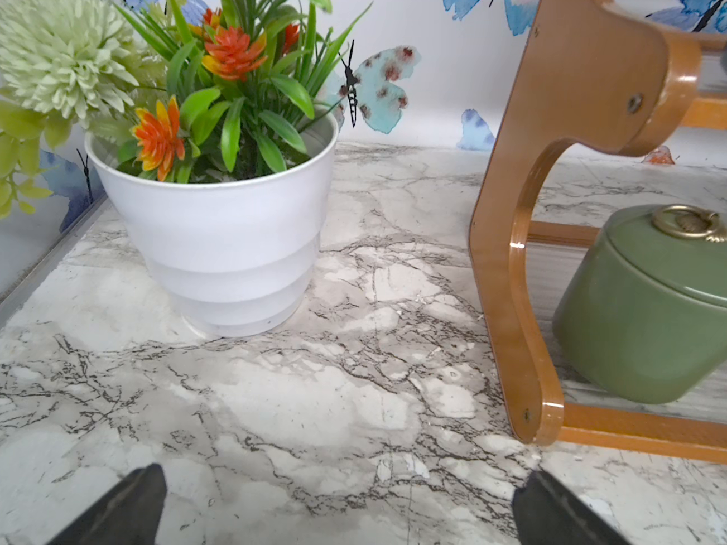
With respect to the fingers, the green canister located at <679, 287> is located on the right.
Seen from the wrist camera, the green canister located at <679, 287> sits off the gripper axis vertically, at 0.011 m up.
